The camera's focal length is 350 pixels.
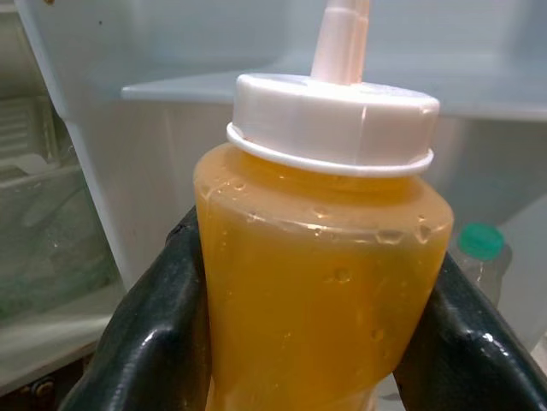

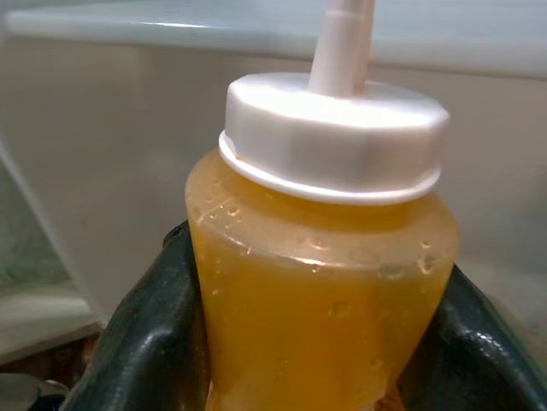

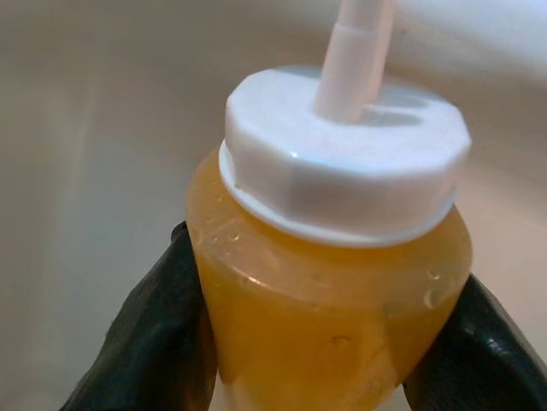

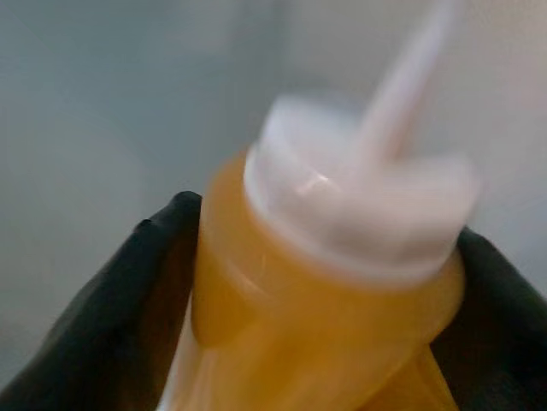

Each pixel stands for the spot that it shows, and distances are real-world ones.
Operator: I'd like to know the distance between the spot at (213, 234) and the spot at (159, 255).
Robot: About 14 millimeters.
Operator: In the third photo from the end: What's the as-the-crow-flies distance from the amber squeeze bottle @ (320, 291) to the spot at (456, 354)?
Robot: About 26 millimeters.
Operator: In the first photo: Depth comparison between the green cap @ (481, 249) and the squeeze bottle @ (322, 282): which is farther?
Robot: The green cap.
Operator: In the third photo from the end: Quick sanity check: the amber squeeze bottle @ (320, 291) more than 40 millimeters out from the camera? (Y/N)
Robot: Y.
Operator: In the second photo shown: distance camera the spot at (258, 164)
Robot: About 57 millimeters.
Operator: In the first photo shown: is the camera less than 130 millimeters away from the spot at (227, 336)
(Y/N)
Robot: Y.
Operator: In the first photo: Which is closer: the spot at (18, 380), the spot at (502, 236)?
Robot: The spot at (502, 236).
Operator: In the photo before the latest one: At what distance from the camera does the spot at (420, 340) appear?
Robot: About 62 millimeters.
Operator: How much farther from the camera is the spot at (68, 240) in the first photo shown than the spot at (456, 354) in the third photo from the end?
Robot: 425 millimeters.
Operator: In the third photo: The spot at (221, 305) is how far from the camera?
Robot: About 62 millimeters.
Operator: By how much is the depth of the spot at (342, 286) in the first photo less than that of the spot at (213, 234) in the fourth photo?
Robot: 23 millimeters.
